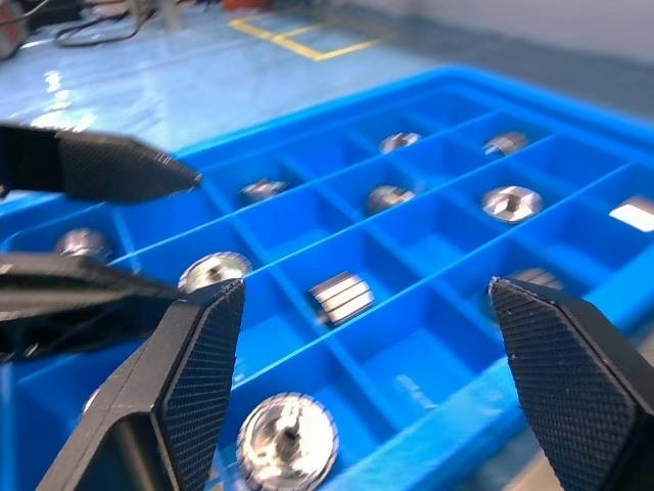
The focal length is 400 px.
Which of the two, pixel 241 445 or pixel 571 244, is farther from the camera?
pixel 571 244

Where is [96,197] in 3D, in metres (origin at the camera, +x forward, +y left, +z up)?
(0.159, 0.090, 0.019)

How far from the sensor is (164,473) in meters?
0.06

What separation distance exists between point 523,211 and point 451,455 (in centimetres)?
16.3

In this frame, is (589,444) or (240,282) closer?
(589,444)

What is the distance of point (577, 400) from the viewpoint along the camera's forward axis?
0.07m

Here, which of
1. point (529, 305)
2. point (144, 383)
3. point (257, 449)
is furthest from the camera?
point (257, 449)

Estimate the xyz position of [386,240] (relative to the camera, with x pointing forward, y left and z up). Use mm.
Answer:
(205, -33, 3)

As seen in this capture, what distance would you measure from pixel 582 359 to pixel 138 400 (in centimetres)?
7.4

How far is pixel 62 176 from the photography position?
15.2cm

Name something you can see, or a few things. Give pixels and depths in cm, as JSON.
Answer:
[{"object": "roller", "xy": [288, 441], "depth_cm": 14.4}]

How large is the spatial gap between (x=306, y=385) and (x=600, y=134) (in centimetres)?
22.6

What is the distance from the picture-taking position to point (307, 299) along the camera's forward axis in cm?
21.0

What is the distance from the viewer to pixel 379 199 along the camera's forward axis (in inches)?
9.58

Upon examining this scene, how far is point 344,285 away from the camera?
20.4 cm

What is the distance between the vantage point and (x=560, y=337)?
2.98 inches

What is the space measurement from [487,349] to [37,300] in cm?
15.4

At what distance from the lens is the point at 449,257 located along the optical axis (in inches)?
9.18
